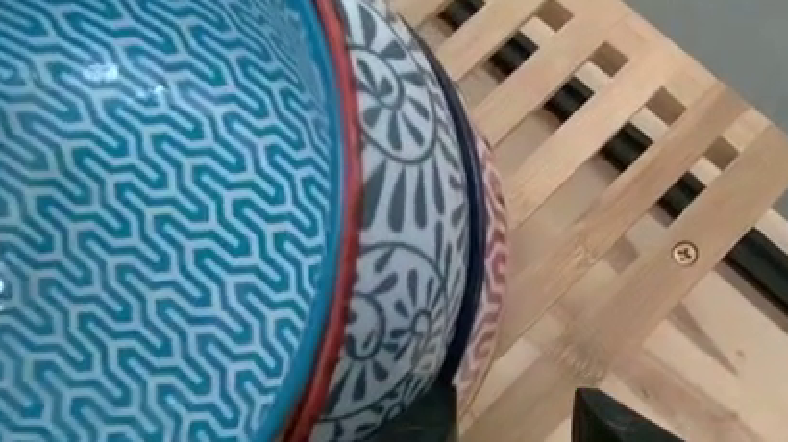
The left/right displacement of the blue bowl at column 91, row 168 relative to the tool tip is 8.0 centimetres to the left.
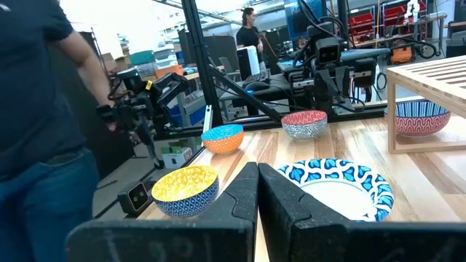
The left/right displacement of the yellow bowl at column 185, row 190 relative to the tool tip is 11.1 centimetres to the left.
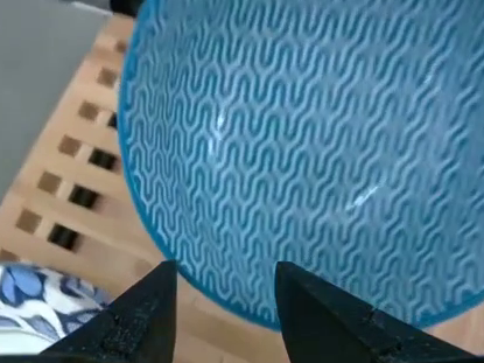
The left/right displacement of the blue bowl at column 280, row 123 relative to the tool tip is 2.4 centimetres to the right.
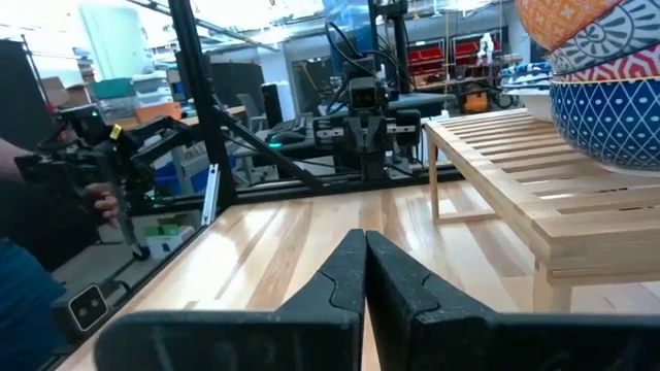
The left/right displacement of the blue bowl at column 605, row 112 relative to the tool tip is 15.2 centimetres to the right.
